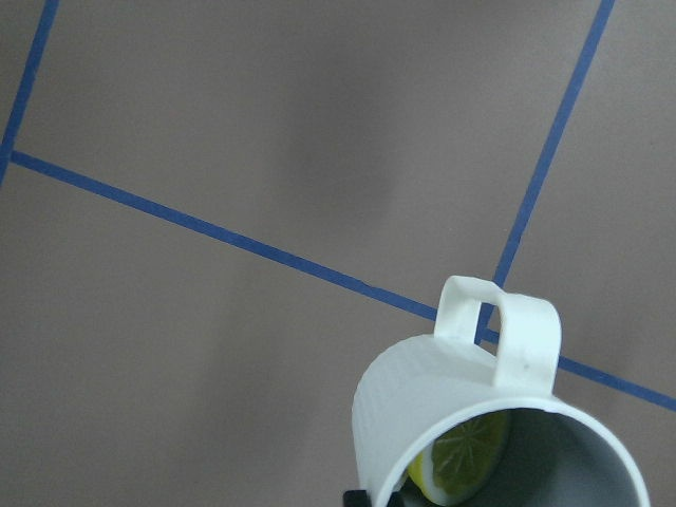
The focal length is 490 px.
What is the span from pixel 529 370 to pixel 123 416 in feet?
1.150

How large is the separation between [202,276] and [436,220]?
191mm

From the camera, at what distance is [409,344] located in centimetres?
21.6

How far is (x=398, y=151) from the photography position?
383 millimetres

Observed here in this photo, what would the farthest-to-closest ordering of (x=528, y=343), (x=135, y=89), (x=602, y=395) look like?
1. (x=602, y=395)
2. (x=135, y=89)
3. (x=528, y=343)

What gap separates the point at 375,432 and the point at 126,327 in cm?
28.9

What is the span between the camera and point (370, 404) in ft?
0.616

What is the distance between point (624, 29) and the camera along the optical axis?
1.233 ft

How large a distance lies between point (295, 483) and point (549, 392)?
0.301 meters

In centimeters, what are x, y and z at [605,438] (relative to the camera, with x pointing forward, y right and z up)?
(16.2, 8.9, -6.1)

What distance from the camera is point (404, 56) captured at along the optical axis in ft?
1.235

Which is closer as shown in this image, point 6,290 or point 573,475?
point 573,475

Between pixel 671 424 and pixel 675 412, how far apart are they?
0.010 meters

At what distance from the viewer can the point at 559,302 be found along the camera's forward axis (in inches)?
15.52

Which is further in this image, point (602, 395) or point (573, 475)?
point (602, 395)

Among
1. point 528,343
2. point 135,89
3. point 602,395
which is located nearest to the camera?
point 528,343

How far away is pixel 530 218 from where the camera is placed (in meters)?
0.388

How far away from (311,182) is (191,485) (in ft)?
0.876

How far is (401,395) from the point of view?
17.2cm

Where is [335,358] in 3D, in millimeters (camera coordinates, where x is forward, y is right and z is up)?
(396, -3, -83)

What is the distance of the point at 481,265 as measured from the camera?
1.283 feet

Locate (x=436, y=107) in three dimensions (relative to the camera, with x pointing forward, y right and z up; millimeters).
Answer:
(380, 76, 115)
